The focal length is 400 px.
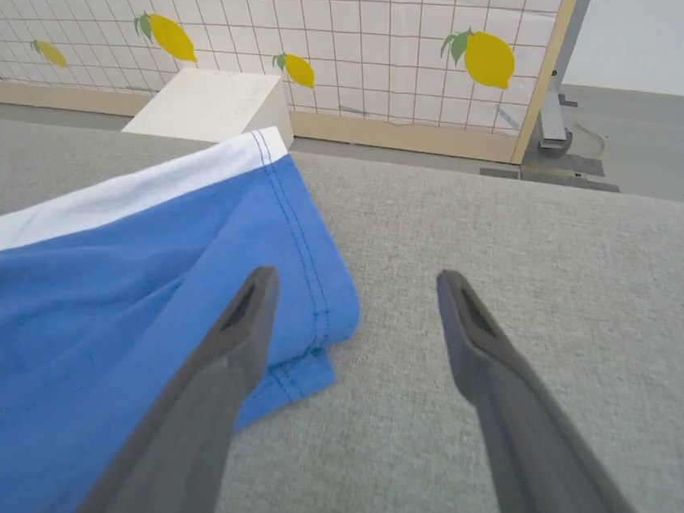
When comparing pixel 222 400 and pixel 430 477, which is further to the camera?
pixel 430 477

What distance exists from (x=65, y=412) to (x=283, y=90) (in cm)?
72.5

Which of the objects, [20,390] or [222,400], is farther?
[20,390]

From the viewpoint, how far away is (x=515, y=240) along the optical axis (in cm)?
21.8

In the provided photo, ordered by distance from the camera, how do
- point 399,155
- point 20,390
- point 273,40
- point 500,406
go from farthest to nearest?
point 399,155, point 273,40, point 20,390, point 500,406

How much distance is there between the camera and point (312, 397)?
16.8cm

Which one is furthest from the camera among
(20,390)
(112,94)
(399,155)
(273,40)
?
(112,94)

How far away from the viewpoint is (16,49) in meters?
0.879

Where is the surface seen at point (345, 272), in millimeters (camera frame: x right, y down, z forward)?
(2, 7, 184)

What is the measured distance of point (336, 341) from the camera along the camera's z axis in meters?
0.170

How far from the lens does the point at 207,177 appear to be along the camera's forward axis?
0.231 metres

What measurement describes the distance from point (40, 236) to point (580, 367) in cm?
26.4

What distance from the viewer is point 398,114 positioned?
748mm

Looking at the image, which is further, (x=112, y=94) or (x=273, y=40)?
(x=112, y=94)

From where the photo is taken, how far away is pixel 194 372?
7.4 cm

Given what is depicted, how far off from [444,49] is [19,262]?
63.9 cm

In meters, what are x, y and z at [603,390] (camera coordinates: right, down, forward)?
(0.106, 0.055, 0.163)

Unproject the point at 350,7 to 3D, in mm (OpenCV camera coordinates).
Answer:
(14, -395, 619)

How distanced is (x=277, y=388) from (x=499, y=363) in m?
0.105

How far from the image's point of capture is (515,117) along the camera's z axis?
684mm

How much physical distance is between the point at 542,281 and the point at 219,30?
0.739 meters

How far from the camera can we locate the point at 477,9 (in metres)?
0.570
